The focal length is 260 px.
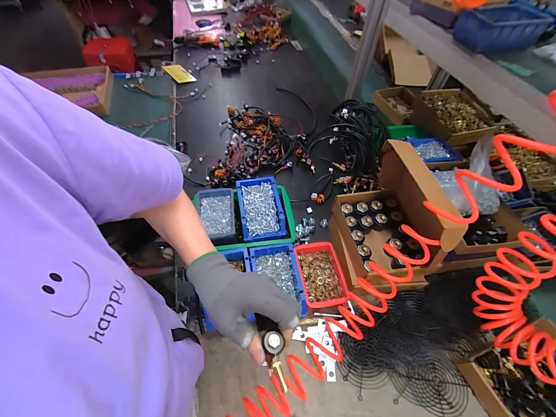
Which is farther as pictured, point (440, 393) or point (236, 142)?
point (236, 142)

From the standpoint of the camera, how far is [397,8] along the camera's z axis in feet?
2.262

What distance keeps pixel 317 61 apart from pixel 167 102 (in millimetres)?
782

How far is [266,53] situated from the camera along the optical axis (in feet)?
4.338

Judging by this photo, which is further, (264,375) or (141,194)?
(264,375)

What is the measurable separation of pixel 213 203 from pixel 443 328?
592 millimetres

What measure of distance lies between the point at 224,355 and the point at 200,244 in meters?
0.314

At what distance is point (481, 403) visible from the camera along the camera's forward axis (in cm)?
48.8

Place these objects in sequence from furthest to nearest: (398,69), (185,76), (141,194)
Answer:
(398,69) > (185,76) > (141,194)

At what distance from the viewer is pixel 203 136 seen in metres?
0.957

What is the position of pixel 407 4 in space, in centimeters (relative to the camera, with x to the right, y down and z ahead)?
(33.1, -52.1, 65.6)

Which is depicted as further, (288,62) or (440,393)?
(288,62)

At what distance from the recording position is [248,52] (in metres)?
1.277

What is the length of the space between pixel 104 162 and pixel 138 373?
8.17 inches

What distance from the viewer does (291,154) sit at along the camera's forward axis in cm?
85.4

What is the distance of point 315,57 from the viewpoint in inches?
52.84

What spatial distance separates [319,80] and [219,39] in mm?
611

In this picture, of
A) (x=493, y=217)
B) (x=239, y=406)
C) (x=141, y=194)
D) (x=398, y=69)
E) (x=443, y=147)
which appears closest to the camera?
(x=141, y=194)

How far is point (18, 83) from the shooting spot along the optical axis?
192 millimetres

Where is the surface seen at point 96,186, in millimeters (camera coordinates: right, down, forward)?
(-170, -21, 241)

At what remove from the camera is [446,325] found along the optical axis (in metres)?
0.541

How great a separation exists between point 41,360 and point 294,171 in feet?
2.392

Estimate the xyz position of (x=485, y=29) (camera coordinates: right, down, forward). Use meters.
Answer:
(0.380, -0.329, 0.472)
